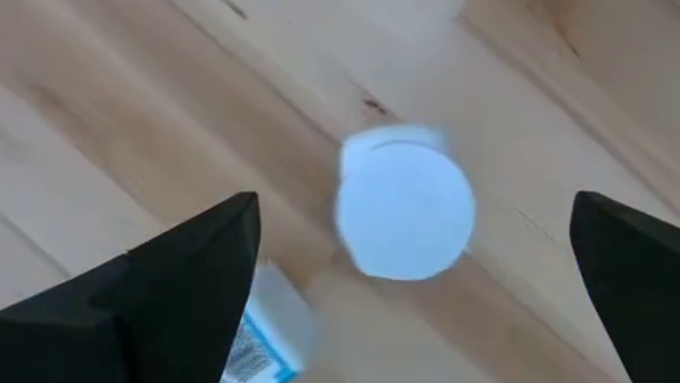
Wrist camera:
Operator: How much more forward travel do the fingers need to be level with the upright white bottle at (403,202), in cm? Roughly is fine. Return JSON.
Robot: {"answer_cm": 3}
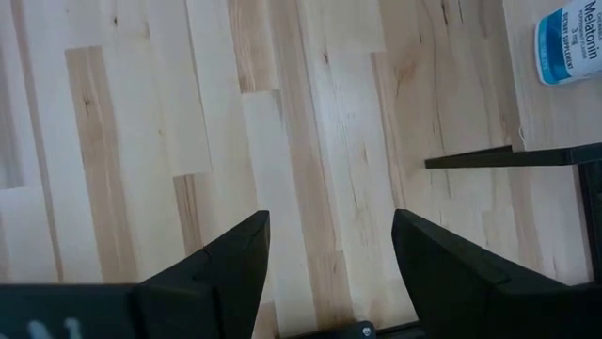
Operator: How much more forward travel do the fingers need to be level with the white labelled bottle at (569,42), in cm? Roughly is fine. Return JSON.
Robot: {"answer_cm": 11}
